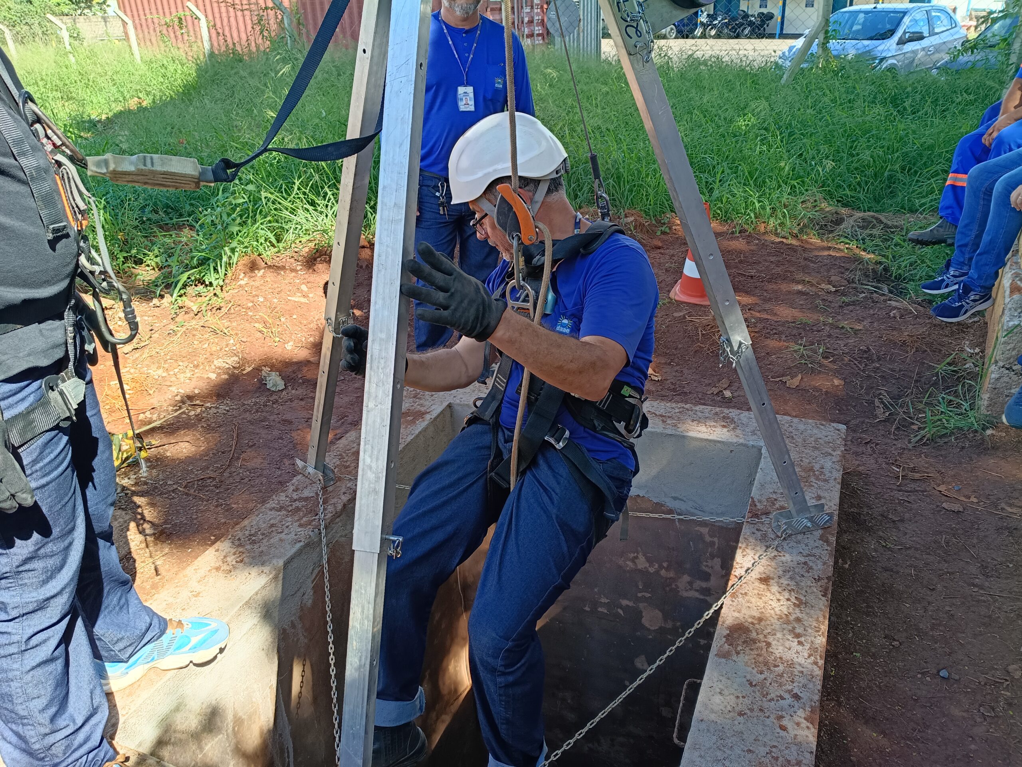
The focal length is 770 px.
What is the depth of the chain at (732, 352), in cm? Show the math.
Edge pixels: (720, 335), (720, 367)
Physical size across the line of sight ≈ 8.3 cm
Size in pixels = 367 − 335 = 32 px
Distance = focal length × physical size / size in pixels = 770 × 8.3 / 32 = 199.7 cm
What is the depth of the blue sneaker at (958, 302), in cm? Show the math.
Edge pixels: (936, 317), (990, 291)
Physical size across the line of sight ≈ 28.1 cm
Size in pixels = √((990 − 936)² + (317 − 291)²) = 60 px
Distance = focal length × physical size / size in pixels = 770 × 28.1 / 60 = 360.6 cm
